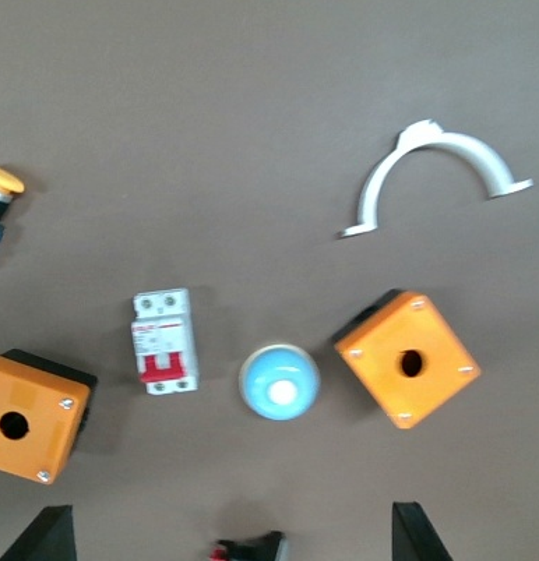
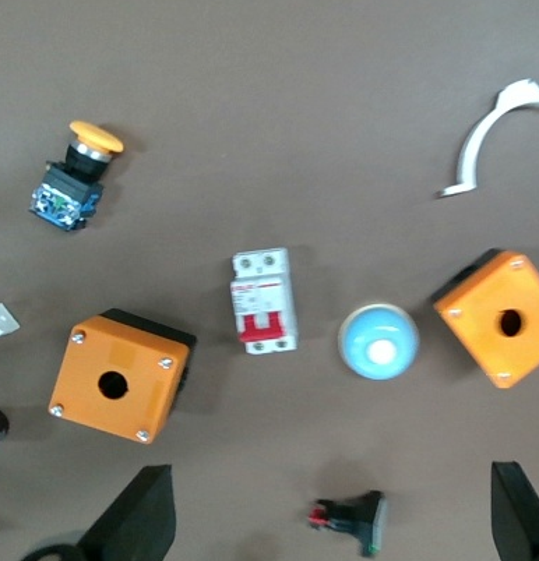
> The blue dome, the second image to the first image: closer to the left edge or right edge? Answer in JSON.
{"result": "left edge"}
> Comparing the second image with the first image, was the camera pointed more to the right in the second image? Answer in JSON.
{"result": "no"}
